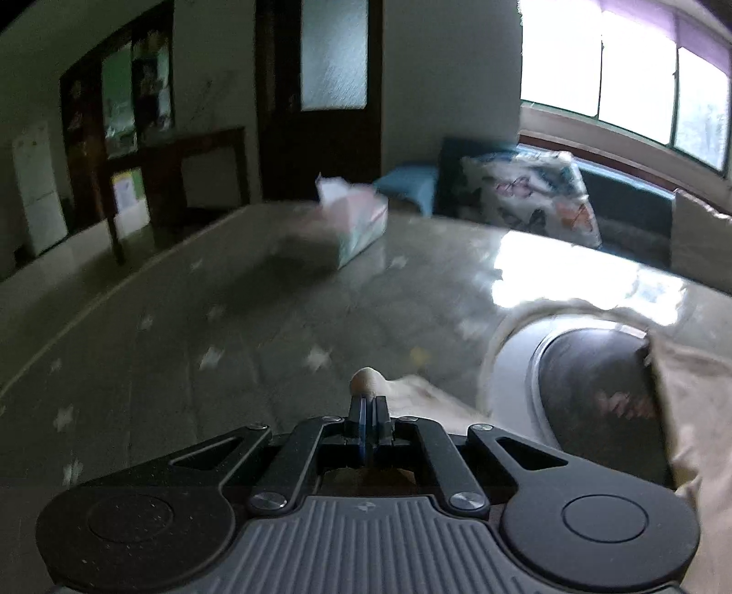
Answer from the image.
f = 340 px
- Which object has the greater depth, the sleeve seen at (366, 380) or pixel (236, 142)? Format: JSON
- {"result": "pixel (236, 142)"}
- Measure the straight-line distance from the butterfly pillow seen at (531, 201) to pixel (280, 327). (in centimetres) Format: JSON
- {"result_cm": 135.0}
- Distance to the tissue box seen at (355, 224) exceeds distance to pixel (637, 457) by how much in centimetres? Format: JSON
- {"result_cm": 20.1}
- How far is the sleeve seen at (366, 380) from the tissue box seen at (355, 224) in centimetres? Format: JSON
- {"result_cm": 26.0}
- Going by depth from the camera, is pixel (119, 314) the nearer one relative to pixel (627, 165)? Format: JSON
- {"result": true}
